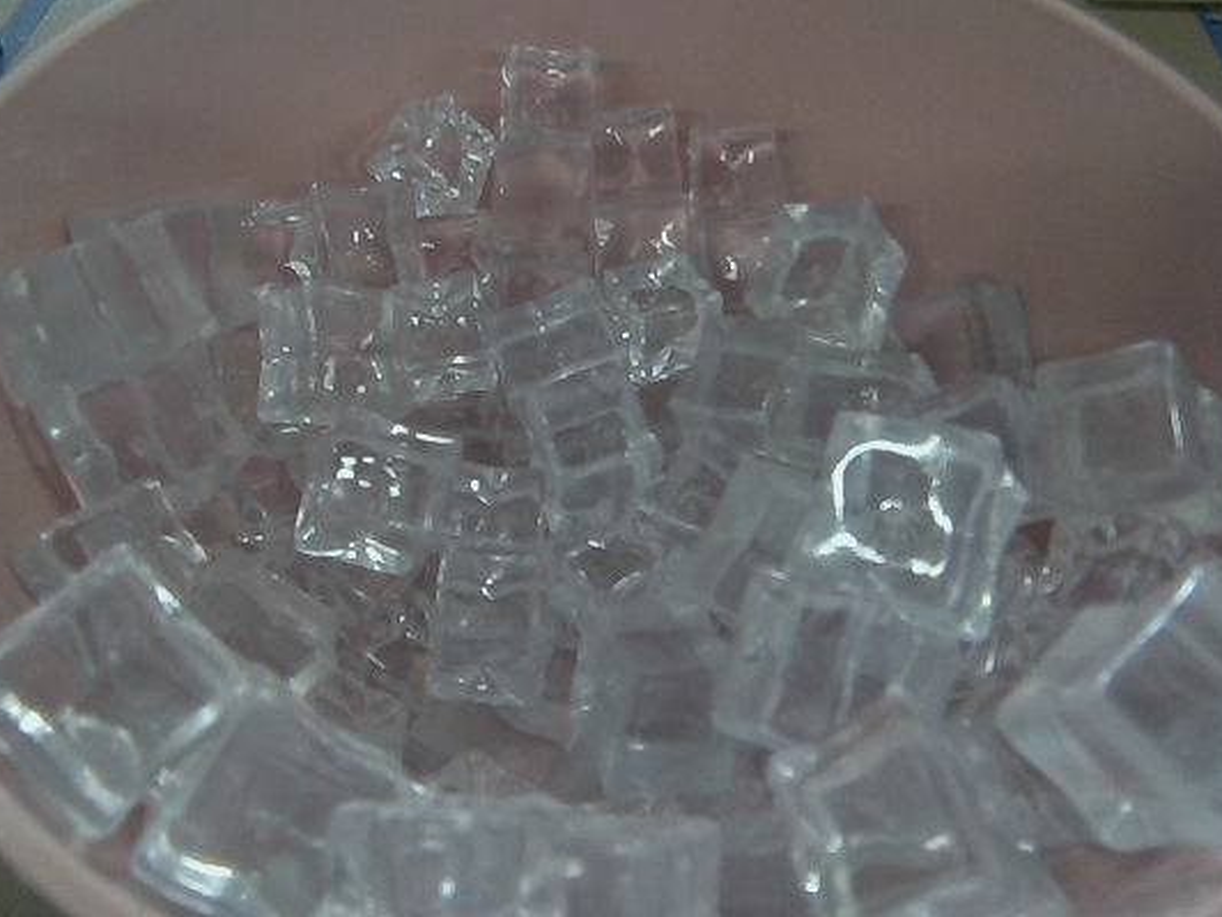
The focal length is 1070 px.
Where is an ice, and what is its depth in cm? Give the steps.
Location: (99, 642)
Opposite edges: (14, 769), (179, 609)
Apparent size = sqrt((179 - 14)^2 + (769 - 609)^2) = 230 px
Actual size: about 2.6 cm
Depth = focal length * actual size / apparent size = 1070 * 2.6 / 230 = 12.1 cm
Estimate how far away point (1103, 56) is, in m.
0.185
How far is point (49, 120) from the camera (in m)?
0.173
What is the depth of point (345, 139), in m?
0.219
